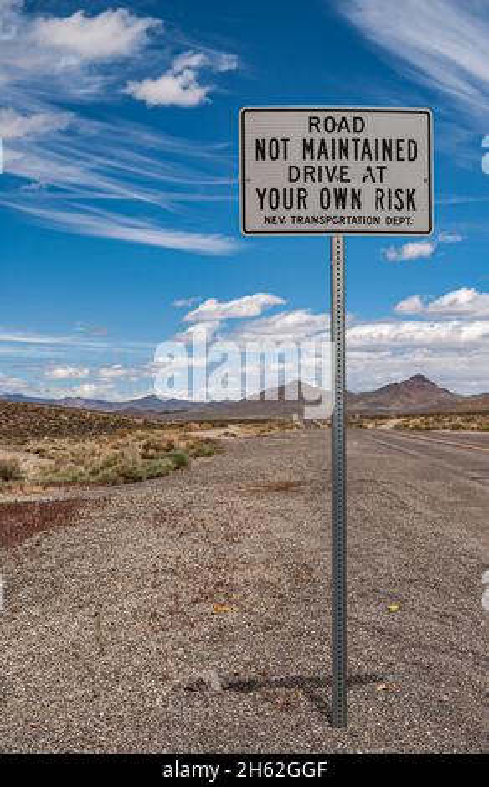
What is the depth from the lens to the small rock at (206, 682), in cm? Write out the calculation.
Opposite edges: (184, 685), (223, 686)
Actual span across the line of sight ≈ 28.2 cm
Span in pixels = √((223 − 184)² + (686 − 685)²) = 39 px
Focal length ≈ 850 px
Depth = focal length × actual span / span in pixels = 850 × 28.2 / 39 = 614.6 cm
